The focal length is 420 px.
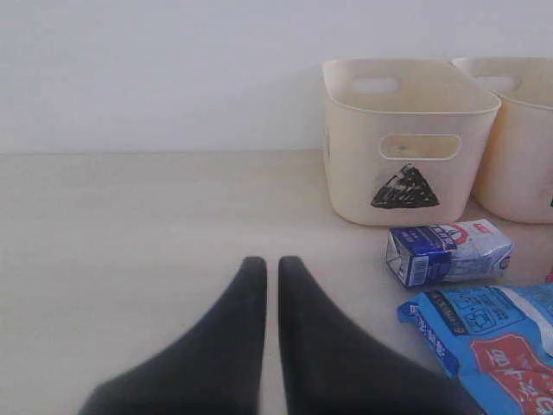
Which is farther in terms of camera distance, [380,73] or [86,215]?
[380,73]

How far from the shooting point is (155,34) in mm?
560

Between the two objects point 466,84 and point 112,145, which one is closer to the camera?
point 466,84

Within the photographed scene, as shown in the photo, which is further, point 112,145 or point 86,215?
point 112,145

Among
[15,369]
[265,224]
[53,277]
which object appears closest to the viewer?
[15,369]

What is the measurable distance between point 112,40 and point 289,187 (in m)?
0.301

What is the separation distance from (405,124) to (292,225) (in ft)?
0.513

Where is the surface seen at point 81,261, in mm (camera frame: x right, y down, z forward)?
(-180, 68, 399)

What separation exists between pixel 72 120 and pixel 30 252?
0.263 metres

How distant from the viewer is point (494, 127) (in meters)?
0.458

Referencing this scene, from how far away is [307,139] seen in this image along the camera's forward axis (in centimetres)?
65.0

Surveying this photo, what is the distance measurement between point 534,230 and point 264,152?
362 millimetres

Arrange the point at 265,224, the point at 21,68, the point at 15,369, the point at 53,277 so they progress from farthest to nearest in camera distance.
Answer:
the point at 21,68 > the point at 265,224 > the point at 53,277 > the point at 15,369

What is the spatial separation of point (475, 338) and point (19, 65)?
613 millimetres

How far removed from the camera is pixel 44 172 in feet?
1.864

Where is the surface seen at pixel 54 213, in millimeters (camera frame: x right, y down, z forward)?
(-244, 29, 473)

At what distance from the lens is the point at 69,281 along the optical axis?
373 mm

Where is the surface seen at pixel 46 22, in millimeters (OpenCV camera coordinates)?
(-291, -210, 547)

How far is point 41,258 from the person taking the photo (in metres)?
0.401

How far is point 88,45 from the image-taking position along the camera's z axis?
0.563 meters

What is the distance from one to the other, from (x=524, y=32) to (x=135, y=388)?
684 mm

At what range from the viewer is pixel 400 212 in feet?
1.476

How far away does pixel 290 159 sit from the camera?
24.59 inches
